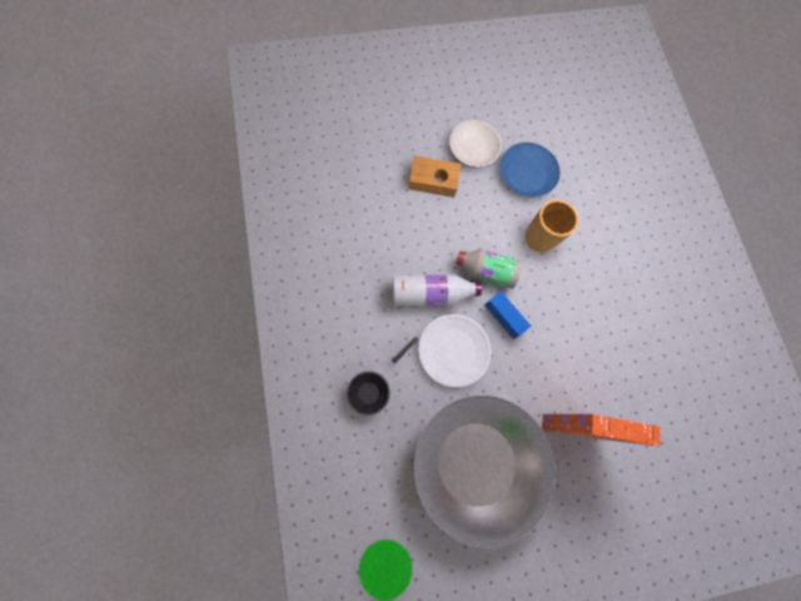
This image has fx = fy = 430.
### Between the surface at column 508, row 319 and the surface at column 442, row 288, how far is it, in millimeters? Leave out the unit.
151

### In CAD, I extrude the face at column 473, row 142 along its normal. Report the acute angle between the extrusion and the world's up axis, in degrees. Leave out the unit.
2

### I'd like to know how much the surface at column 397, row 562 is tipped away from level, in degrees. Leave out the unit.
0

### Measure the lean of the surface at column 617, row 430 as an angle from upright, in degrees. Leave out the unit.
90

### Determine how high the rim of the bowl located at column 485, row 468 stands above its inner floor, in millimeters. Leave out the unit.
63

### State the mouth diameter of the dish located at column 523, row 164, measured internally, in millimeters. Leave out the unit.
140

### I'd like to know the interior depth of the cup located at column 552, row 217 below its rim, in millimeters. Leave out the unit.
100

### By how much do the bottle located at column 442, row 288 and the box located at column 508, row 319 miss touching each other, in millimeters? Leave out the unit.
18

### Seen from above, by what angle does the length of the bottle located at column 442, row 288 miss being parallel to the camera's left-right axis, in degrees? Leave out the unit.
2

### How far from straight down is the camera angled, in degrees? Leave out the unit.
15

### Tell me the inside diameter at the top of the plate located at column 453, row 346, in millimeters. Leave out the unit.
141

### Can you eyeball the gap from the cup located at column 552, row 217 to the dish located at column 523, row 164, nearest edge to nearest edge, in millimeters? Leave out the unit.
52

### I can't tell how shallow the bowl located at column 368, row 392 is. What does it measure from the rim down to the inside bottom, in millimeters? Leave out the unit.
27

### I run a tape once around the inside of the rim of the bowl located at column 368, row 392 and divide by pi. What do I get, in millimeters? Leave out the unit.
76

